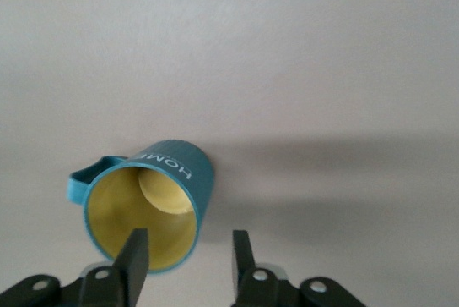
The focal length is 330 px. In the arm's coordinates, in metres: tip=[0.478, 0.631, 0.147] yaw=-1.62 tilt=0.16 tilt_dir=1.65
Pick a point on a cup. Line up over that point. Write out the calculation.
Cup: pixel (157, 190)
Spot straight below the gripper: (224, 172)
Offset right in the picture ≈ -0.062 m
Offset up in the picture ≈ -0.016 m
Picture right, in the arm's axes = (cos(yaw), sin(yaw)) = (cos(-1.62), sin(-1.62)) = (-0.049, -0.999)
Picture up, in the arm's axes = (-sin(yaw), cos(yaw)) = (0.999, -0.049)
Move = offset right × picture right + offset up × picture up = -0.062 × (-0.049, -0.999) + (-0.016) × (0.999, -0.049) = (-0.013, 0.063) m
Target = tip + move = (0.478, 0.631) + (-0.013, 0.063) = (0.465, 0.694) m
Length of the move = √((-0.013)² + 0.063²) = 0.064 m
Lined up already (within 0.02 m)? 0.064 ≥ 0.02, so no
